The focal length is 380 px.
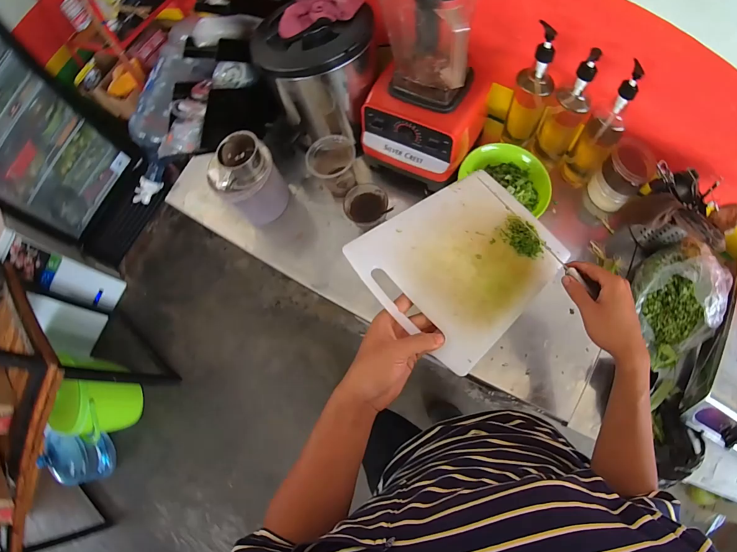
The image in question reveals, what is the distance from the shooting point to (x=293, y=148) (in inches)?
28.23

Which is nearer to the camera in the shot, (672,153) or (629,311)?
(629,311)

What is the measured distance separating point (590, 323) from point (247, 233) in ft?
2.107

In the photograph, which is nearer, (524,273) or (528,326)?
(524,273)

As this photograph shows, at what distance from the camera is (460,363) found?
1.364ft

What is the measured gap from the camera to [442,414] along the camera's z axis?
1.388 meters

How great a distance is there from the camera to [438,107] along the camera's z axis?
576mm

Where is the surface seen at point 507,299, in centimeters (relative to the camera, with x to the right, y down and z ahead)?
(18.0, 3.0, 47.2)

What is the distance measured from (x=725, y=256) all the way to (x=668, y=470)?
0.473 meters

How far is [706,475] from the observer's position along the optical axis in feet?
1.511

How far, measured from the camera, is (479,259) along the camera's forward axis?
0.492 metres

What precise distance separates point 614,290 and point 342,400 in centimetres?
34.1

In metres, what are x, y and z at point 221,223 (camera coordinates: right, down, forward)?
(-0.318, -0.113, 0.772)

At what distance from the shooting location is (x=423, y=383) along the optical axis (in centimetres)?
136.7

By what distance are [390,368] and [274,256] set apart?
420 millimetres

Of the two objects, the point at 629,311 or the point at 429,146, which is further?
the point at 429,146

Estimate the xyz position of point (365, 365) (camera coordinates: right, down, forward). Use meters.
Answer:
(-0.004, 0.096, 0.401)

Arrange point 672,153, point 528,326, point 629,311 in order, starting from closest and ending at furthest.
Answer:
1. point 629,311
2. point 672,153
3. point 528,326

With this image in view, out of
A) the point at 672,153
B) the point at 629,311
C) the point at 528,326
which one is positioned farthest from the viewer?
the point at 528,326

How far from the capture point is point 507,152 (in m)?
0.629

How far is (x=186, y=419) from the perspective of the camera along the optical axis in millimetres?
1363

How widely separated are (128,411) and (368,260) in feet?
5.113

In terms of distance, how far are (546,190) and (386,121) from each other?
1.032 ft
